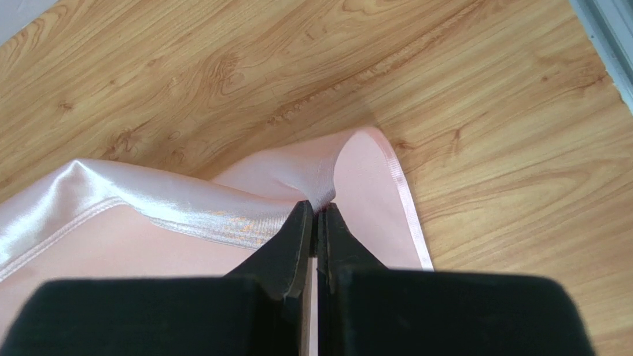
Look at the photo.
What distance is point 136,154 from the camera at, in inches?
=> ~13.1 in
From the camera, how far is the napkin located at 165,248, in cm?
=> ~29.3 cm
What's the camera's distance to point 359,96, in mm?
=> ~282 mm
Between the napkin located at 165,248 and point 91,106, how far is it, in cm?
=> ~15.8 cm
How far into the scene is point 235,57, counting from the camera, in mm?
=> ~303 mm
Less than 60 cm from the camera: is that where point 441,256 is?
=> Yes
